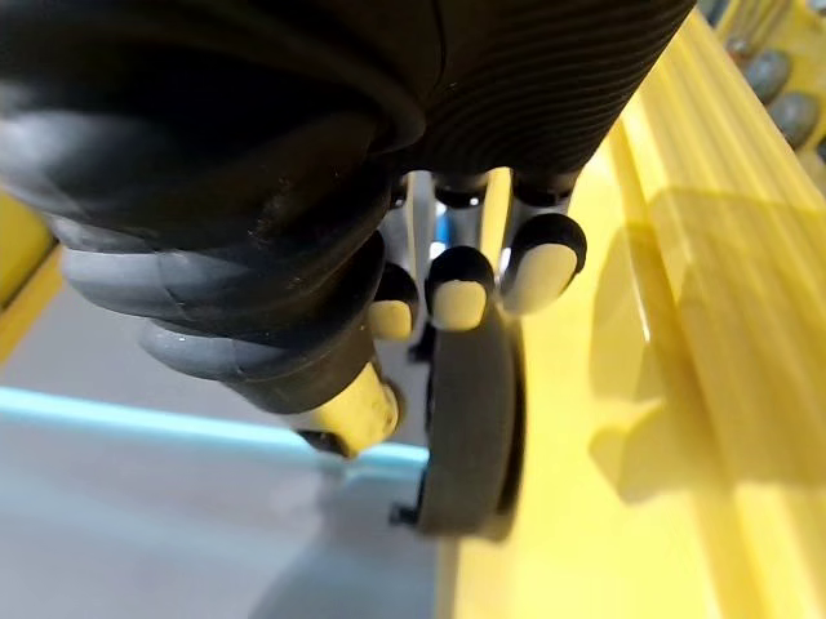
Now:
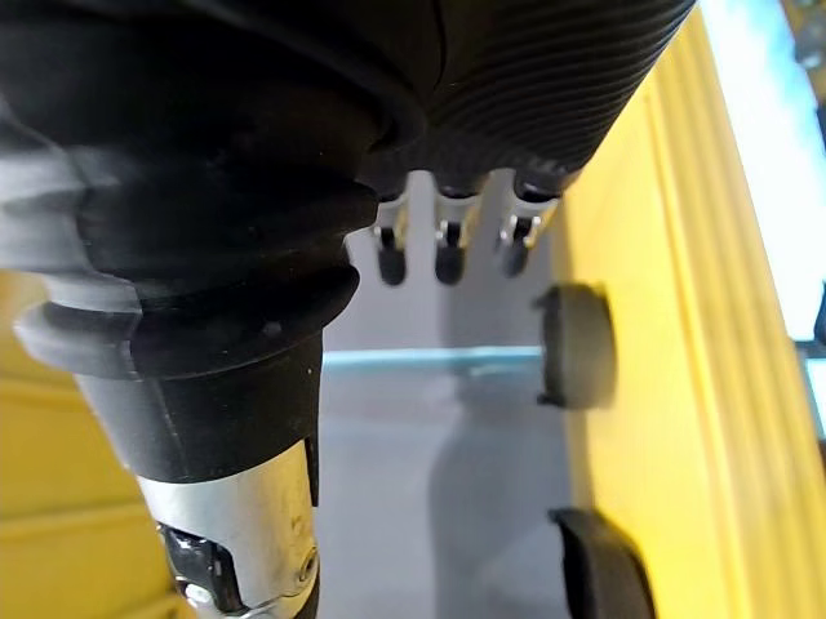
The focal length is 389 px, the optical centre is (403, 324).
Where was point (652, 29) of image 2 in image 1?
on the gripper
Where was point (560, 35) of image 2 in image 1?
on the gripper
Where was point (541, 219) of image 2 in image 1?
moved
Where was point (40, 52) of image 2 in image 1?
on the gripper
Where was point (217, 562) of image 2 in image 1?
on the gripper
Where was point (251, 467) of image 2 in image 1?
on the gripper
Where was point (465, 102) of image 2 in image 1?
on the gripper
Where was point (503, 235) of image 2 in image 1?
moved
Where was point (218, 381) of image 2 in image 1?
on the gripper
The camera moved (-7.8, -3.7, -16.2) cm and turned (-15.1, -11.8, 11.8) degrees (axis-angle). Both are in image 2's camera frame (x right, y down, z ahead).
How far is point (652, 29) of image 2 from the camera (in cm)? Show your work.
In image 1: it moves with the camera, so can't triangulate
Depth ≈ 6.3 cm
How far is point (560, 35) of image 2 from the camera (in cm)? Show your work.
In image 1: it moves with the camera, so can't triangulate
Depth ≈ 6.1 cm
